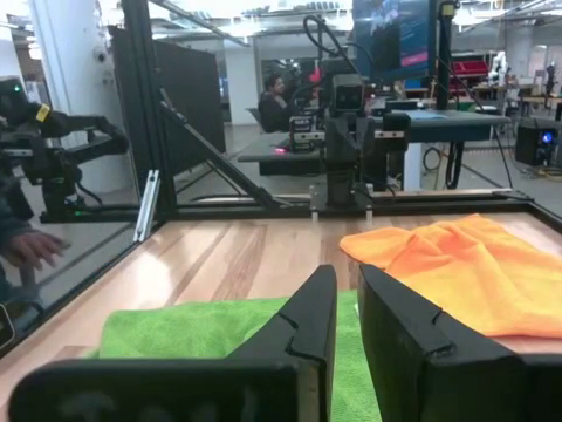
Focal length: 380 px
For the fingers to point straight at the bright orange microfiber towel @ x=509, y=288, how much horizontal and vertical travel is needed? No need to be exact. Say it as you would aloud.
Right: two hundred thirty-five millimetres, then down: one hundred ninety-four millimetres.

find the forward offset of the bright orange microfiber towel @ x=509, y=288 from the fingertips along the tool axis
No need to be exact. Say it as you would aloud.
Three hundred five millimetres.

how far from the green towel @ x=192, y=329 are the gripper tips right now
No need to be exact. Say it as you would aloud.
Three hundred thirty millimetres.

